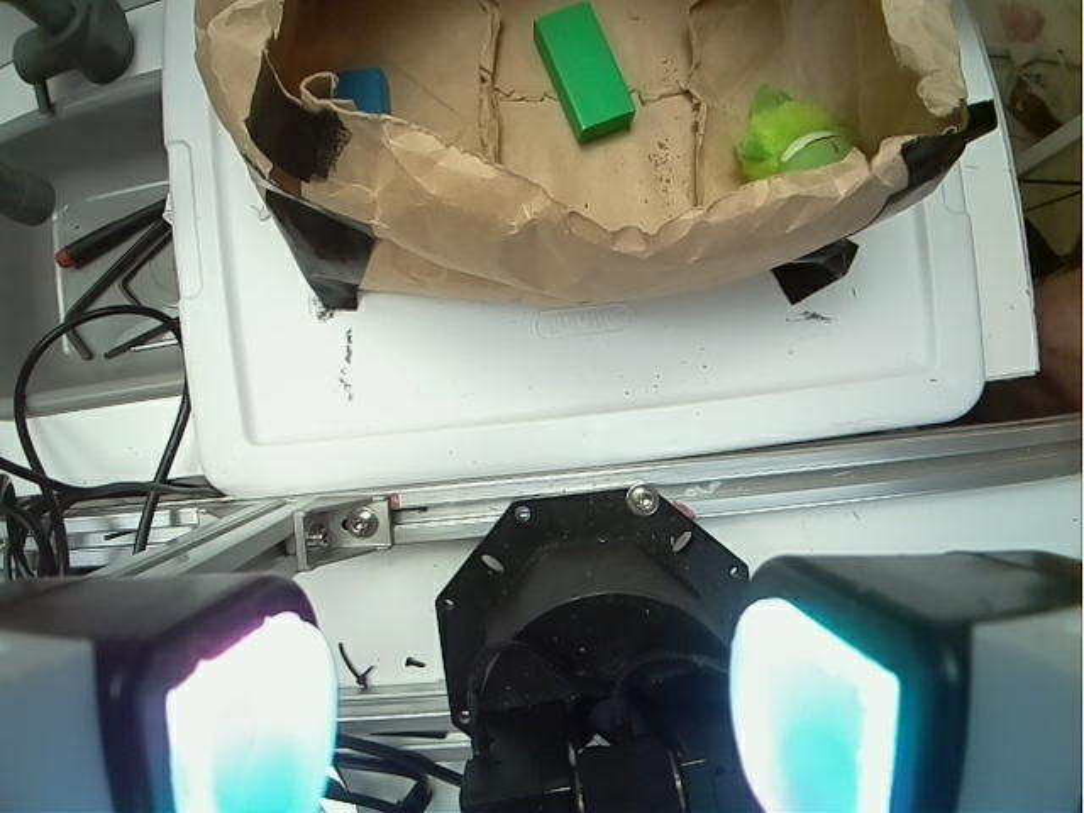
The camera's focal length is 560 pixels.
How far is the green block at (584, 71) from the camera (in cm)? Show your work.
True size ≈ 3.2 cm
Opposite edges: (554, 85), (614, 59)
Apparent size = √((614 − 554)² + (85 − 59)²) = 65 px
Distance = focal length × true size ÷ apparent size = 560 × 3.2 ÷ 65 = 27.6 cm
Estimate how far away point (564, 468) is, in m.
0.29
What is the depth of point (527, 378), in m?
0.29
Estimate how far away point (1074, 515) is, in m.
0.28
